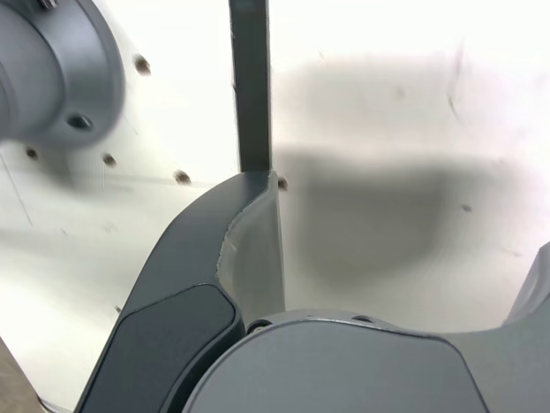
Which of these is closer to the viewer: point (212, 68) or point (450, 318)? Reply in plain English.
Should be point (212, 68).

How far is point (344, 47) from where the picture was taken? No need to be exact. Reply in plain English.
Roughly 17 cm.

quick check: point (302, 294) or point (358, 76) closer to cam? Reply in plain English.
It's point (358, 76).

